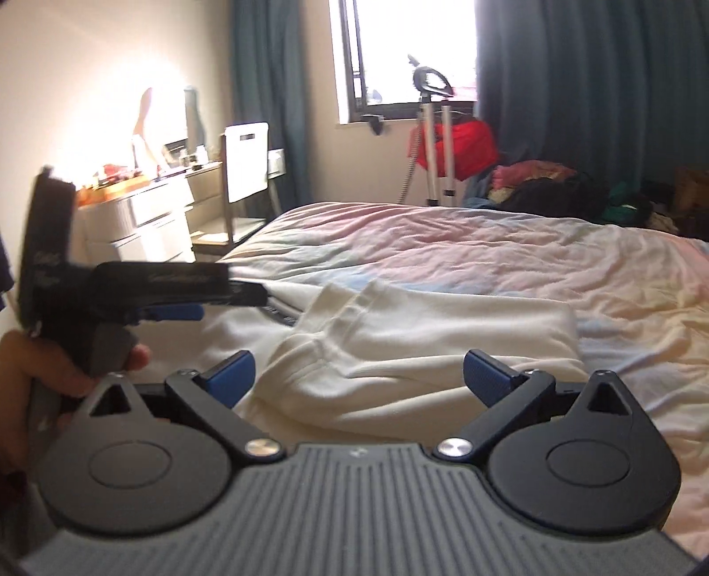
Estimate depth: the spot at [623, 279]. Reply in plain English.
The range from the camera to the spot at [623, 279] is 44.2 cm.
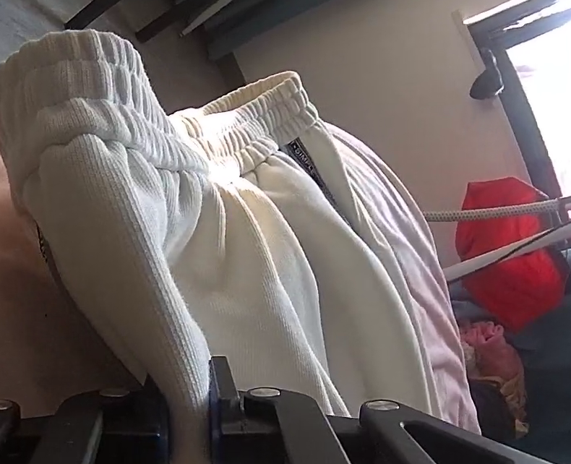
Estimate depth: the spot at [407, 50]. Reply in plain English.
The range from the camera to the spot at [407, 50] is 171.1 cm.
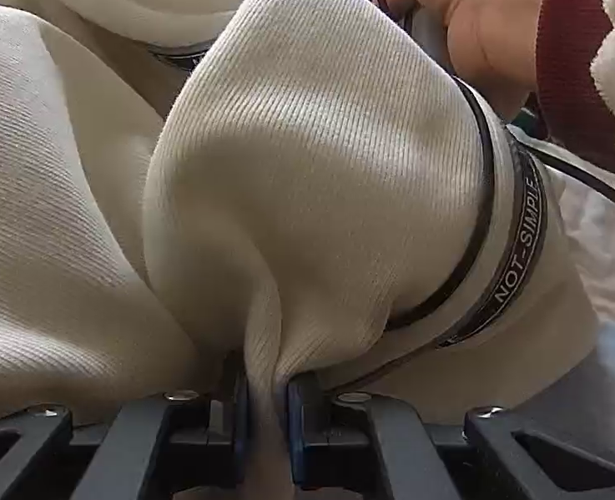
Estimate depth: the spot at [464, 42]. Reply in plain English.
The range from the camera to the spot at [464, 42] is 24.4 cm.
